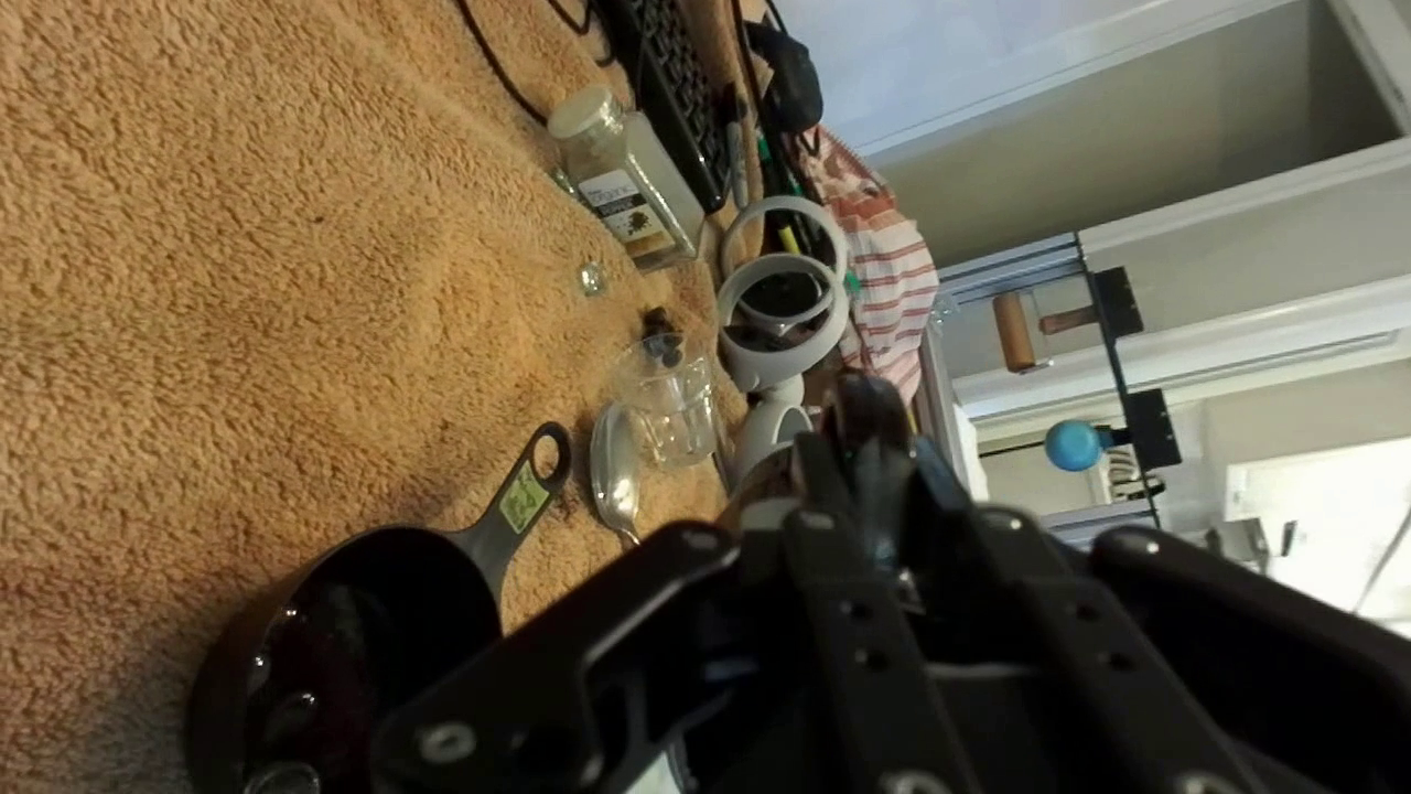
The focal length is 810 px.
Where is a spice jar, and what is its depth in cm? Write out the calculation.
Position in the image: (620, 167)
Opposite edges: (574, 95), (678, 261)
Span in pixels = sqrt((678 - 574)^2 + (261 - 95)^2) = 196 px
Actual span: about 10.6 cm
Depth = focal length * actual span / span in pixels = 810 * 10.6 / 196 = 43.8 cm
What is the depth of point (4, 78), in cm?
20.6
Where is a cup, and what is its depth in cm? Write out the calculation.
Position in the image: (664, 365)
Opposite edges: (657, 335), (673, 468)
Span in pixels = sqrt((673 - 657)^2 + (468 - 335)^2) = 134 px
Actual span: about 7.8 cm
Depth = focal length * actual span / span in pixels = 810 * 7.8 / 134 = 47.1 cm
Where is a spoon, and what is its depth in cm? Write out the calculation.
Position in the image: (614, 448)
Opposite edges: (611, 404), (616, 533)
Span in pixels = sqrt((616 - 611)^2 + (533 - 404)^2) = 129 px
Actual span: about 6.3 cm
Depth = focal length * actual span / span in pixels = 810 * 6.3 / 129 = 39.6 cm
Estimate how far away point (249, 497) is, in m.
0.235
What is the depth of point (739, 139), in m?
0.619
